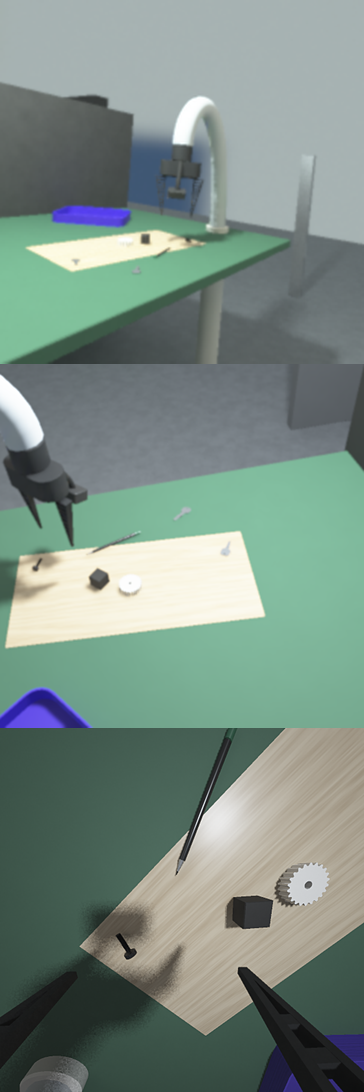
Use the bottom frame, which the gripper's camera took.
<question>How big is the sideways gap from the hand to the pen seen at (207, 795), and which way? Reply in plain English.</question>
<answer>The arm's lateral step to align the jaws with the pen seen at (207, 795) is 3.9 cm to the right.</answer>
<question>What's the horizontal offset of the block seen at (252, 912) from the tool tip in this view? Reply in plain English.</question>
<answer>The left/right gap between the gripper fingers and the block seen at (252, 912) measures 8.5 cm to the right.</answer>
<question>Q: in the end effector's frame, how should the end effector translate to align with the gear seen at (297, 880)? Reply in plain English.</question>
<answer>Aiming the tool tip at the gear seen at (297, 880) without moving forward requires 13.8 cm to the right and 4.3 cm up.</answer>
